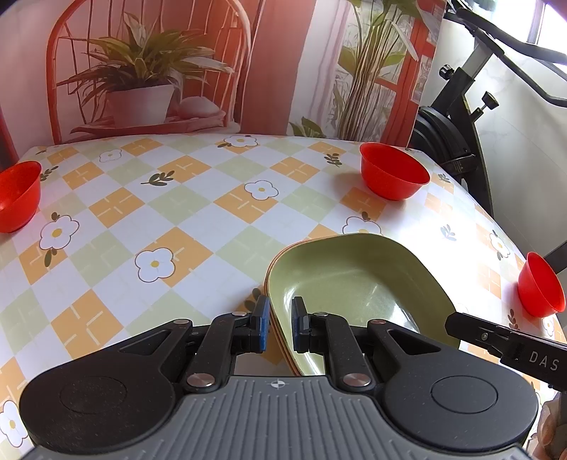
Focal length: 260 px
Q1. From this vantage point, how far off is point [279, 191], in millimeters? No need to be exact. Say it as you would aloud.
A1. Three hundred thirty-eight millimetres.

Q2. I'd like to know which is nearer the camera: the printed backdrop located at [142, 71] or the green plate located at [354, 283].
A2. The green plate.

Q3. What is the depth value of the flowered table located at [213, 212], in millimeters? No need to be exact. Say it as you would aloud.
A3. Two hundred ninety millimetres.

Q4. Which object lies further away from the lens, the exercise bike located at [461, 106] or point [312, 289]?
A4. The exercise bike located at [461, 106].

Q5. Depth estimate for point [111, 50], please. (in millimeters) No need to be exact. Say it as you would aloud.
A5. Three hundred twelve millimetres.

Q6. Which of the two, point [330, 252] or point [143, 140], is further from the camera?
A6. Point [143, 140].

